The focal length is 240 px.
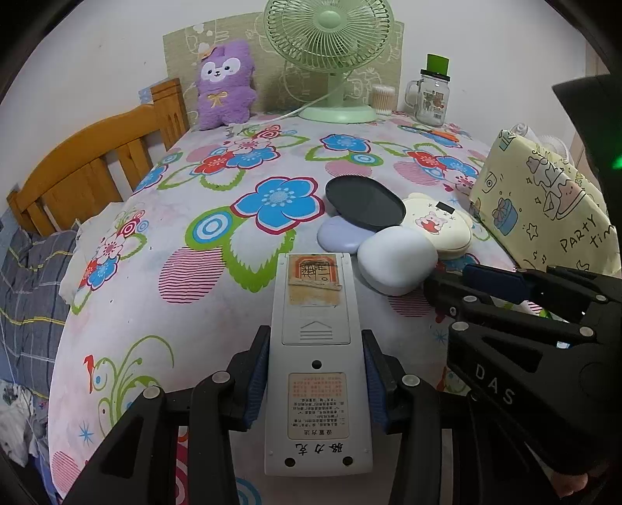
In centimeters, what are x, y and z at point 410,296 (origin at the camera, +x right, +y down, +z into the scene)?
(6.3, 1.6, 14.6)

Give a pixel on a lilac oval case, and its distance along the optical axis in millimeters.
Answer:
[342,235], 168 millimeters

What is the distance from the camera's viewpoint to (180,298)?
0.476 feet

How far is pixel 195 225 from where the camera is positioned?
19.6cm

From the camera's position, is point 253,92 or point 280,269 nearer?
point 280,269

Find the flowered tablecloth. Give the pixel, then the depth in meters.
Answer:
(218, 241), 0.181 meters

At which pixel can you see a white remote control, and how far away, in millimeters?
[316, 349], 103 millimeters

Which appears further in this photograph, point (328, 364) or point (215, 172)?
point (215, 172)

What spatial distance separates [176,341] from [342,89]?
51.9 centimetres

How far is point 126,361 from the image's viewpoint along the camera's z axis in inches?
4.43

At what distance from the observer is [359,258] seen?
0.15 meters

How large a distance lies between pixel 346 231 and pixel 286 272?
62 millimetres

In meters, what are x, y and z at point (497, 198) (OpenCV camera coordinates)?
(0.172, -0.068, 0.167)

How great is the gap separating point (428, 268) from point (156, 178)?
0.36 m

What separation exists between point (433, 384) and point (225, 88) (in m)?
0.56

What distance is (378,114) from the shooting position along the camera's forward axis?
0.47 meters

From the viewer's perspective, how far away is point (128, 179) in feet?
1.66

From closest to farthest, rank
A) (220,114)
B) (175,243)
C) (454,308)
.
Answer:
(454,308), (175,243), (220,114)

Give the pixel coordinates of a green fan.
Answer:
(330,49)

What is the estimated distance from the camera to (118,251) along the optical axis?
0.18 metres

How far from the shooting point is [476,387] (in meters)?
0.06
